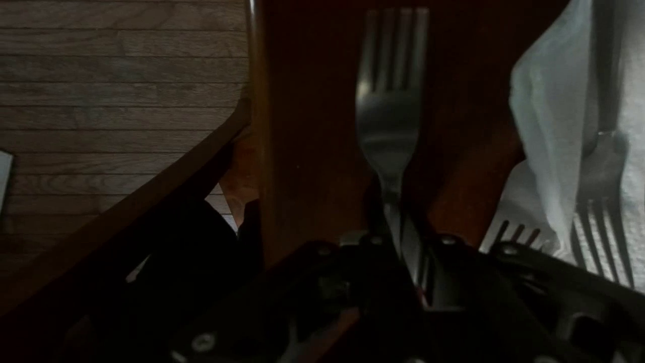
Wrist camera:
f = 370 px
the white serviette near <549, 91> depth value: 0.134m
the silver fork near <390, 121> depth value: 0.152m
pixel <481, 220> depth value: 0.169m
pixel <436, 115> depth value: 0.154m
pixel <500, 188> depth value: 0.163m
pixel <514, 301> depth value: 0.090m
